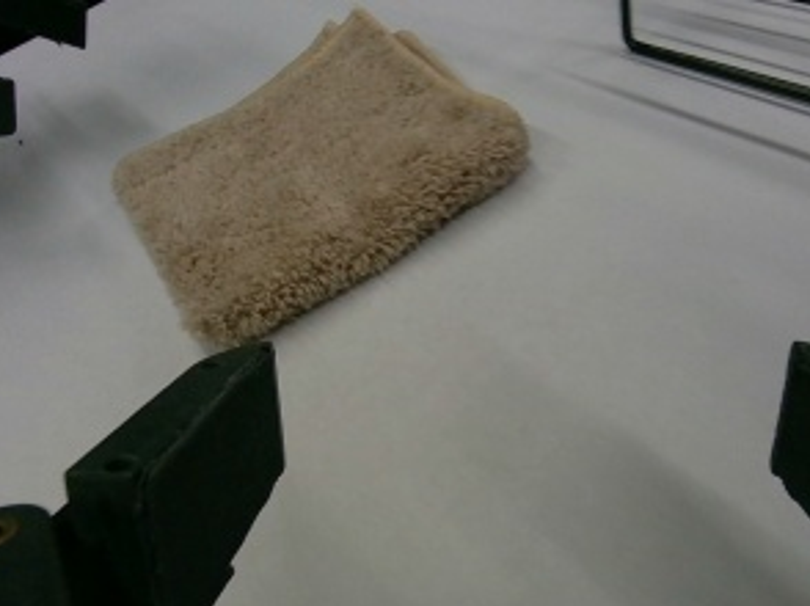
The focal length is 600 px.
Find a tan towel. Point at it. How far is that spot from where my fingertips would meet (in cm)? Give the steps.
Where the fingertips would meet: pixel (520, 364), depth ≈ 11.2 cm
Tan towel: pixel (290, 194), depth ≈ 20.9 cm
Ahead = object depth − fingertip depth = 20.9 − 11.2 = 9.7 cm
Right of the fingertips ≈ -7.3 cm
Down from the fingertips ≈ -5.4 cm
Straight-line distance = √(ahead² + right² + down²) = √(9.7² + (-7.3)² + (-5.4)²) = 13.3 cm
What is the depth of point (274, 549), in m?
0.15
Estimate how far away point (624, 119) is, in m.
0.22
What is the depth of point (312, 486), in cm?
15.7
